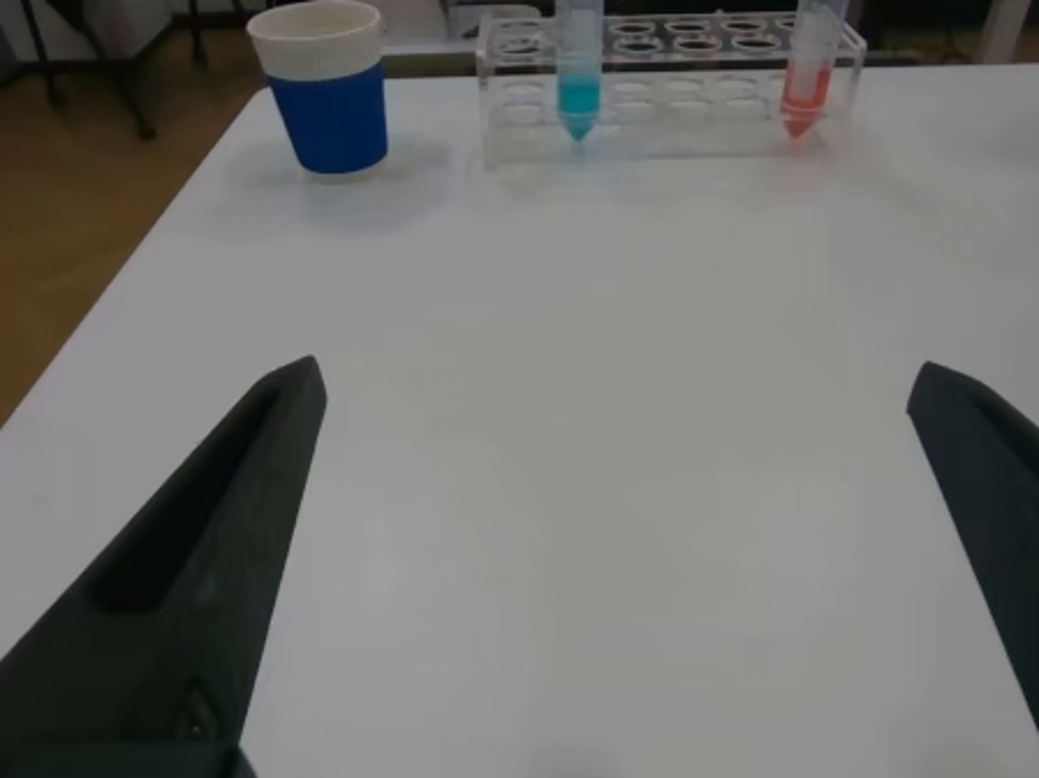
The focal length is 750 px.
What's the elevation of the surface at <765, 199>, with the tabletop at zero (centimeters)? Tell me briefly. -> Its height is 0.0 cm.
